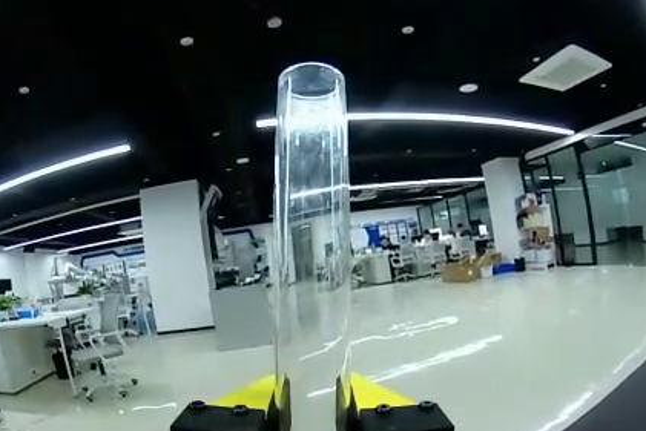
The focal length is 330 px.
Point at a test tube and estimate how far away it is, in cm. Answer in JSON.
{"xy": [313, 132], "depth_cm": 9.2}
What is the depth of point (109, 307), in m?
2.636
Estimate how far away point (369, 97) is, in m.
3.797
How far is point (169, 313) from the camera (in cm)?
460.4
